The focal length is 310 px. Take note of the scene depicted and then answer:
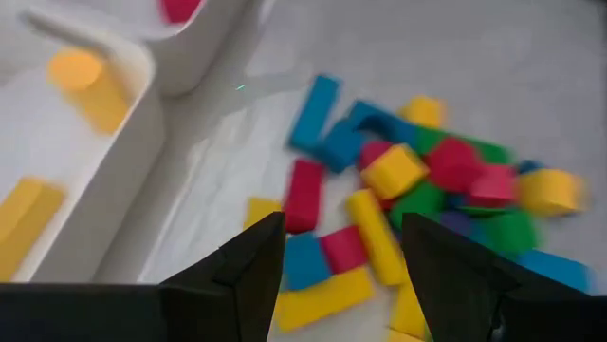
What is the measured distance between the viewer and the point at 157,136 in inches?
8.70

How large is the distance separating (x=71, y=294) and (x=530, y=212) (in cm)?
31.5

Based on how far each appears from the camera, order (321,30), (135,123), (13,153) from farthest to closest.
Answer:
(321,30) > (13,153) > (135,123)

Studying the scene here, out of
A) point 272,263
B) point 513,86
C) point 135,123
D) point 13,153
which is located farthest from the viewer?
point 513,86

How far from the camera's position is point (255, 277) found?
0.241 ft

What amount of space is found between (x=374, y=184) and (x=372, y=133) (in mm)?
61

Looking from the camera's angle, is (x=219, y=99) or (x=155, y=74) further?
(x=219, y=99)

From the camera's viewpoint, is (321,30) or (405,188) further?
(321,30)

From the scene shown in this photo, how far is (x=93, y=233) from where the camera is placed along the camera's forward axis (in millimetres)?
178

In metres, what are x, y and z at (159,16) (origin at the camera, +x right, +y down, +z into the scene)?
(-0.134, -0.144, 0.279)

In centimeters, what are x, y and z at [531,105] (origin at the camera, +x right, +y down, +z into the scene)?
(26.2, -8.0, 35.4)

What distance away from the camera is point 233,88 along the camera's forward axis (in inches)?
10.99

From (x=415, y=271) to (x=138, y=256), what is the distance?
204 millimetres

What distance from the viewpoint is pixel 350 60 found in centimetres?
31.8

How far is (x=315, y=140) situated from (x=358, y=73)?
102 mm

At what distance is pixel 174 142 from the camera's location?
0.828 feet

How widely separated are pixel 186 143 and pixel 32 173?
0.11m

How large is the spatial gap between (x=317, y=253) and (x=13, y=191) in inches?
7.84

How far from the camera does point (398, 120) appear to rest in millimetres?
271

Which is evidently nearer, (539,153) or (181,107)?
(181,107)

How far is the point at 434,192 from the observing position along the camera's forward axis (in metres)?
0.24

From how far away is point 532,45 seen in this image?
38.8 centimetres

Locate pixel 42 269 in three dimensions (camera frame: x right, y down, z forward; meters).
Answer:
(-0.121, 0.043, 0.139)
